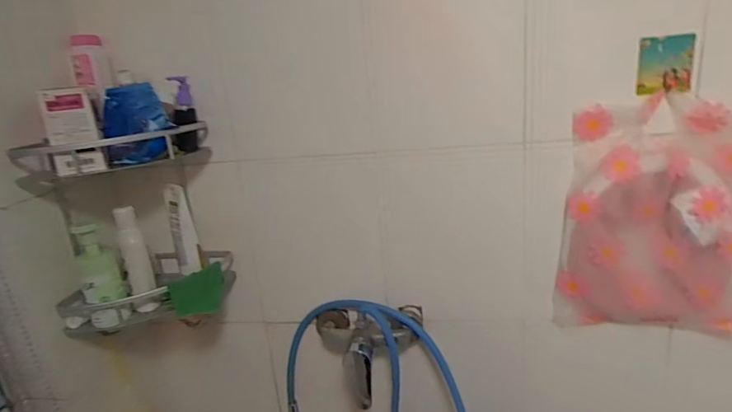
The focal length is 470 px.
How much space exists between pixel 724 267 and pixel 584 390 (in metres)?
0.355

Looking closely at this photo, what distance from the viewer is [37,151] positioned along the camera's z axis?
0.662m

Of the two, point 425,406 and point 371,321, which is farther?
point 425,406

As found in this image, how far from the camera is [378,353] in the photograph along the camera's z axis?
3.062ft

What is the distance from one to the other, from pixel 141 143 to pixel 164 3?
0.264m

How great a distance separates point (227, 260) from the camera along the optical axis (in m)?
0.875

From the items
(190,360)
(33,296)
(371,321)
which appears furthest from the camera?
(190,360)

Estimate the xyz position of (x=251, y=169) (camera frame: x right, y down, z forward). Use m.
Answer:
(-0.210, -0.068, 0.871)

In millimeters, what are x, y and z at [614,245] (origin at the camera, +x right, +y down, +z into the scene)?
(403, 65, 766)

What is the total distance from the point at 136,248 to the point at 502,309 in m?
0.639

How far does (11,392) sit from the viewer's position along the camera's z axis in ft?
2.310

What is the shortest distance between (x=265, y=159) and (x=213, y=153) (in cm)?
9.3

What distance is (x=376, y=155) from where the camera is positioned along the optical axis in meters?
0.865

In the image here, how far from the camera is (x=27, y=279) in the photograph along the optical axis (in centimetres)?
68.4

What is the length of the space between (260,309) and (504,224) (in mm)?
504

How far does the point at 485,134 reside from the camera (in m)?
0.807

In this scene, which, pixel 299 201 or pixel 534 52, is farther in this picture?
pixel 299 201

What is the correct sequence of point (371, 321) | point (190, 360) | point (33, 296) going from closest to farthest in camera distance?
point (33, 296), point (371, 321), point (190, 360)

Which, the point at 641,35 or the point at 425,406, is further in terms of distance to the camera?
the point at 425,406

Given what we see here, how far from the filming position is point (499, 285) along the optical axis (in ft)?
2.811

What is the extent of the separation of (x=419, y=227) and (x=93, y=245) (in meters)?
0.537

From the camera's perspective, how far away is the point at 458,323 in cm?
89.4

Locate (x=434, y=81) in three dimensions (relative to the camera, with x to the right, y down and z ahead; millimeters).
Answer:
(118, -212, 808)
